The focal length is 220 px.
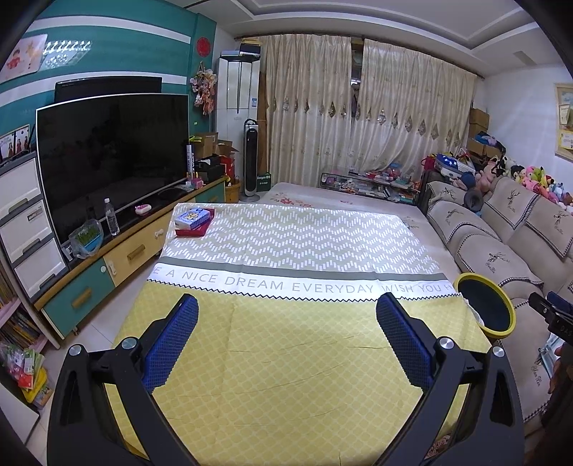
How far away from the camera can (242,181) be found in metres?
2.575

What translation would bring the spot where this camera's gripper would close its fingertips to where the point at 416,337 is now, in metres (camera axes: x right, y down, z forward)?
(0.052, 0.005, -0.061)

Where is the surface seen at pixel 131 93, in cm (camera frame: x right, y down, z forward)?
(-117.8, -109.9, 110.9)

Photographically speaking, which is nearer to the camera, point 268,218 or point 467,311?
point 467,311

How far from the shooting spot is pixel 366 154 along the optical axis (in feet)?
8.826

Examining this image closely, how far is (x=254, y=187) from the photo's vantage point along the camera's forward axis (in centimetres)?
260.2

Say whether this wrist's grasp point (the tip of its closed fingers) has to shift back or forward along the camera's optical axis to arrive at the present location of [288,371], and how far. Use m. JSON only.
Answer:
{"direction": "forward", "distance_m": 0.093}

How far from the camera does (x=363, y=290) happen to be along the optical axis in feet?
1.157

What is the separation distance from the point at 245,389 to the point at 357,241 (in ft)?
1.299

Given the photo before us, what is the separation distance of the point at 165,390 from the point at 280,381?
13.6 centimetres

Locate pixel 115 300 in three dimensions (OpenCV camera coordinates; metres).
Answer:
(-1.078, 0.413, 1.058)

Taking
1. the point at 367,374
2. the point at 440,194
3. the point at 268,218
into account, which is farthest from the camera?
the point at 440,194

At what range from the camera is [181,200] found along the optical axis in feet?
5.201

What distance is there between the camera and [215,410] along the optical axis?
170 millimetres

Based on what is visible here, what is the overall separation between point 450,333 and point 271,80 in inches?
124.78

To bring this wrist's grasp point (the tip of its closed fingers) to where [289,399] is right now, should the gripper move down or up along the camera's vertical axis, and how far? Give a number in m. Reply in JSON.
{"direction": "down", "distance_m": 0.142}

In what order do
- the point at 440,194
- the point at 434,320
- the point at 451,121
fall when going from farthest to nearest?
the point at 451,121 > the point at 440,194 > the point at 434,320

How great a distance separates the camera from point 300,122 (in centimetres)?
267.1

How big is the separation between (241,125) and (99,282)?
2.222 meters

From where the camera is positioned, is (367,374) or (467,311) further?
(467,311)

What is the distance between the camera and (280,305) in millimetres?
317

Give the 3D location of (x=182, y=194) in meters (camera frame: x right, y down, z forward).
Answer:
(-0.834, -0.337, 1.637)

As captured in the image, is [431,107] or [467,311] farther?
[431,107]

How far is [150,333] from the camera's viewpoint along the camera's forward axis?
0.070 metres

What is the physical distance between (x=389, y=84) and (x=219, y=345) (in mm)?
3115

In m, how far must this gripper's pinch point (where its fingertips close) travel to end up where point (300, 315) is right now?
0.190

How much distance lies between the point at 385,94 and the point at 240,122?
1886 millimetres
